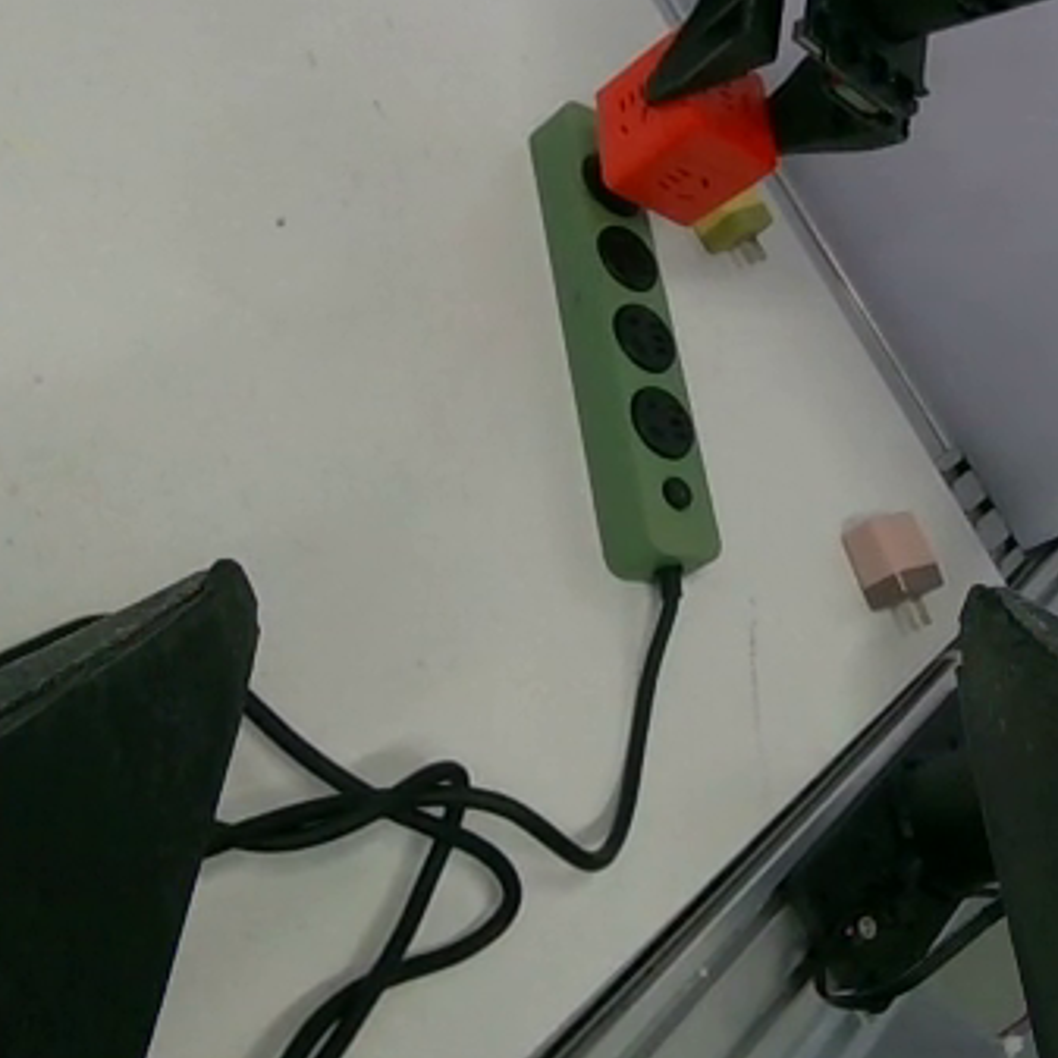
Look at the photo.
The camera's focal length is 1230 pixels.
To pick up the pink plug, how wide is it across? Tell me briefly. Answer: About 4.4 centimetres across.
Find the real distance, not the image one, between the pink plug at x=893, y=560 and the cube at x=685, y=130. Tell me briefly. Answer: Just about 24.9 centimetres.
